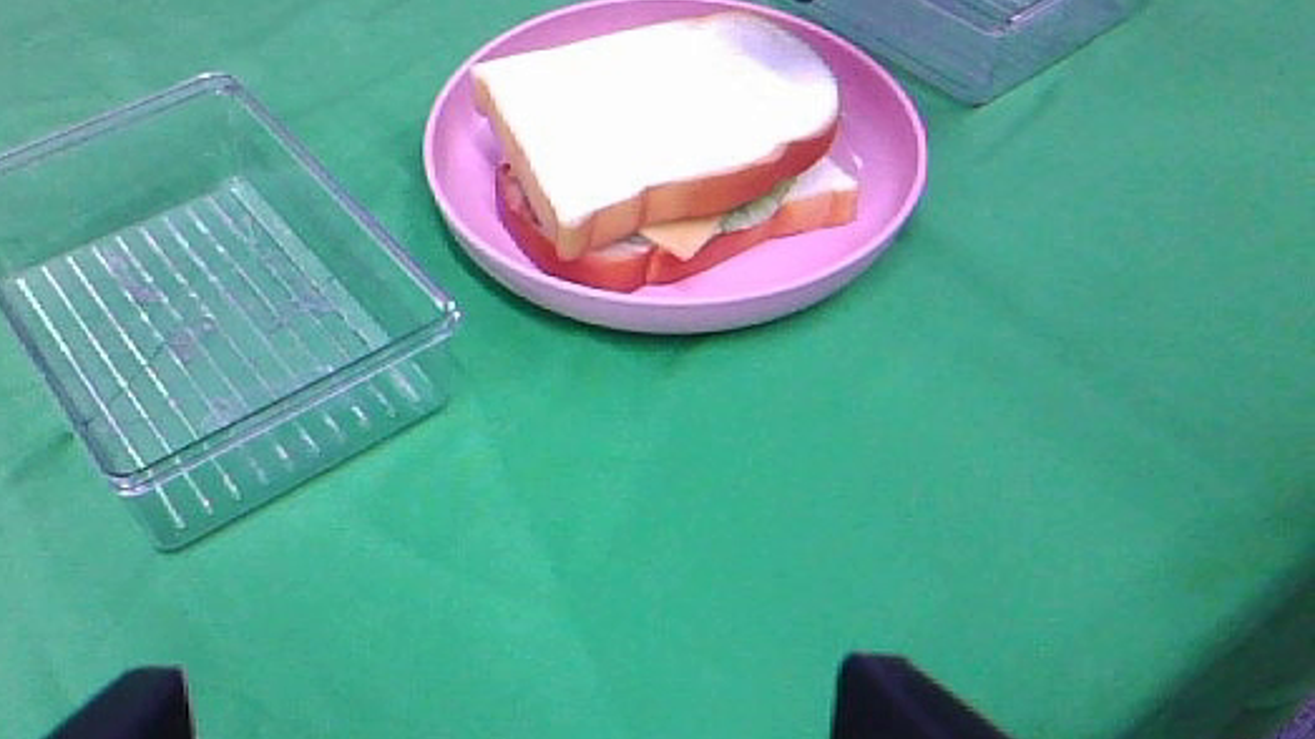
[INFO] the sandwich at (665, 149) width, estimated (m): 0.139
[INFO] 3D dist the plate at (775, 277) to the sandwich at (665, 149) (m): 0.069
